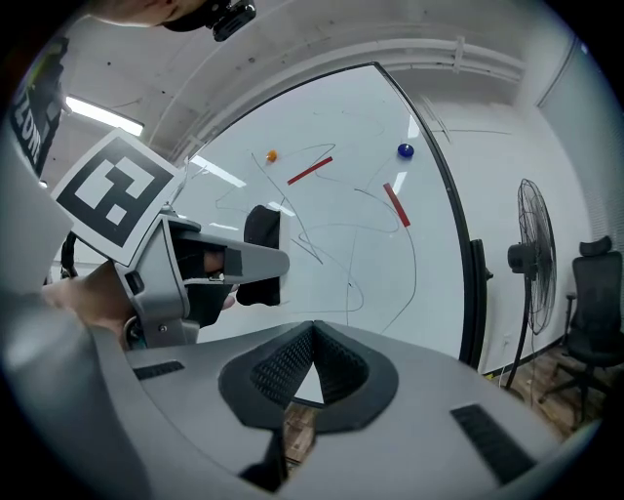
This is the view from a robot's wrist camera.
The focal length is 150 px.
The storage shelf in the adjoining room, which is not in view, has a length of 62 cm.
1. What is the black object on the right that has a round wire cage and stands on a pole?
It is a standing fan.
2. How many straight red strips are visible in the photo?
There are two straight red strips.
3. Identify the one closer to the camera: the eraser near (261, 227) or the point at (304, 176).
the eraser near (261, 227)
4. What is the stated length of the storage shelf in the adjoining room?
The storage shelf is stated to be 62 cm long.
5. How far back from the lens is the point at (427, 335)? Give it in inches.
7.0 inches
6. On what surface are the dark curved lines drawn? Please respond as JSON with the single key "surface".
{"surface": "whiteboard"}
